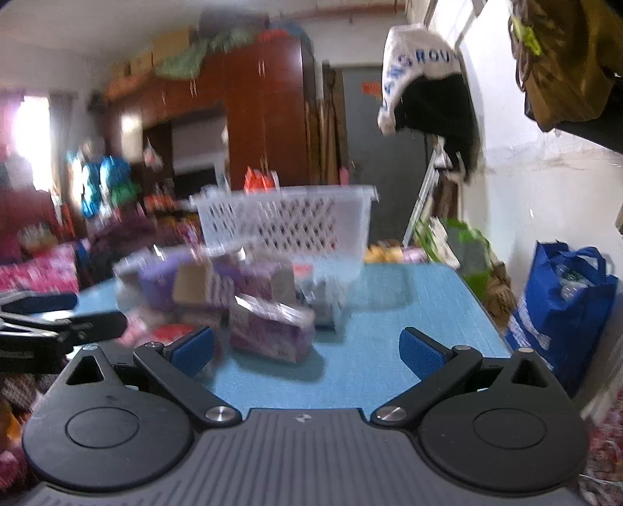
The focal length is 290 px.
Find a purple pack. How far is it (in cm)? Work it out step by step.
Pixel: (272, 331)
Opposite edges: (229, 320), (313, 339)
Size in pixels = sqrt((313 - 229)**2 + (339 - 320)**2) = 86 px
Real size ~ 6.9 cm
Distance = focal length * real size / size in pixels = 290 * 6.9 / 86 = 23.3 cm
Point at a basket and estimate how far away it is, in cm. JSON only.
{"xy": [284, 222], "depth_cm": 39.7}
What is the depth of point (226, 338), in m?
0.248
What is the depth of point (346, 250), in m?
0.400
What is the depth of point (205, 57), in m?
2.335
